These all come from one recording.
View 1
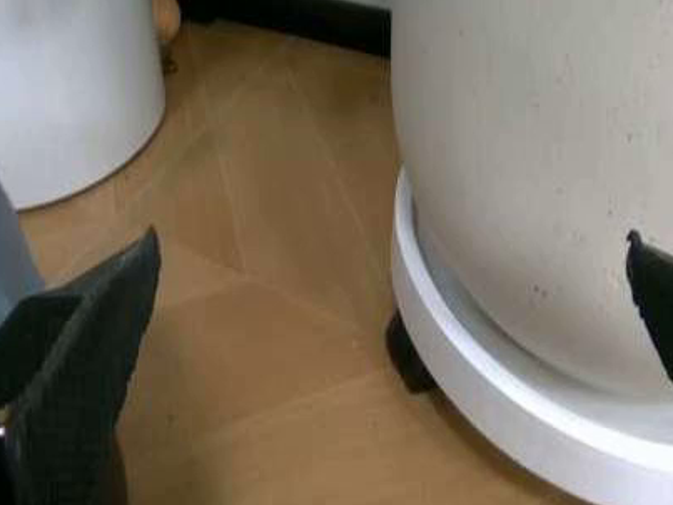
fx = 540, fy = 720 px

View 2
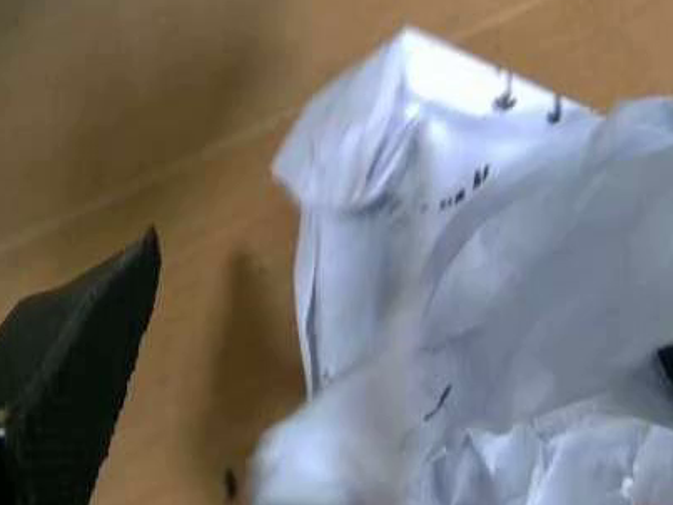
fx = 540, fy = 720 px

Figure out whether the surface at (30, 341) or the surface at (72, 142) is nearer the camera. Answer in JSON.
{"estimate": "surface at (30, 341)"}
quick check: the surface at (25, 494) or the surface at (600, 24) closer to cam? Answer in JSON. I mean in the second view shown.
{"estimate": "surface at (25, 494)"}
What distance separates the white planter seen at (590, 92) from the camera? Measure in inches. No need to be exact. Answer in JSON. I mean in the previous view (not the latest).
{"estimate_in": 10}
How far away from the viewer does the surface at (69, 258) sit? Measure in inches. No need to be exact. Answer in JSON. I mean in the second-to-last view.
{"estimate_in": 25}
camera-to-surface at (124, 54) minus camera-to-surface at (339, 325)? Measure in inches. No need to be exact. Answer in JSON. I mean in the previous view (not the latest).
{"estimate_in": 5}
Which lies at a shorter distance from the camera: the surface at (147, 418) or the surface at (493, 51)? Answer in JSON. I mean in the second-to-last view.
{"estimate": "surface at (493, 51)"}
